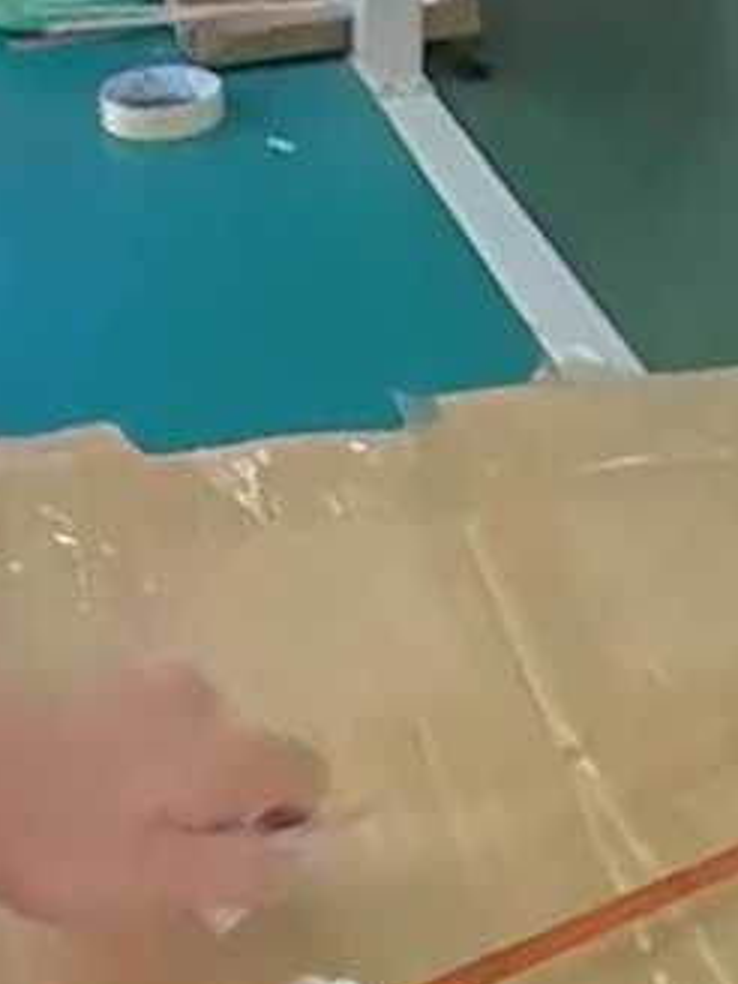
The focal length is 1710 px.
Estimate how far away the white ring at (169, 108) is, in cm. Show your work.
Endpoints: (97, 107), (225, 97)
Real size ≈ 8.4 cm
Size in the image = √((225 - 97)² + (107 - 97)²) = 128 px
Distance from the camera = focal length · real size / size in the image = 1710 · 8.4 / 128 = 112.2 cm
